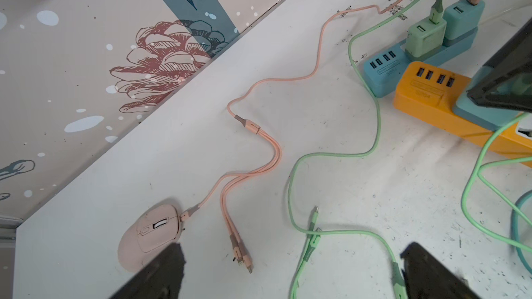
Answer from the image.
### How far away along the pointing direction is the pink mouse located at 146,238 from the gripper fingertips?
16.1 cm in the pointing direction.

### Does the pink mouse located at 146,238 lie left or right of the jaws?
My answer: left.

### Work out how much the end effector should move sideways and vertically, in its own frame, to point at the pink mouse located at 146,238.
Move 20.8 cm to the left and 19.8 cm down.

